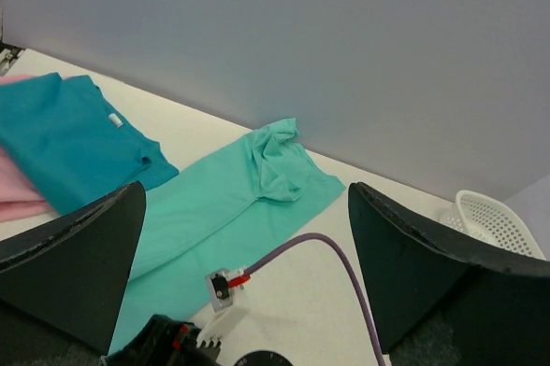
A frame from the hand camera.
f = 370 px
- Which way to the cloth at pixel <78, 149> from the tool tip, left or right?
- left
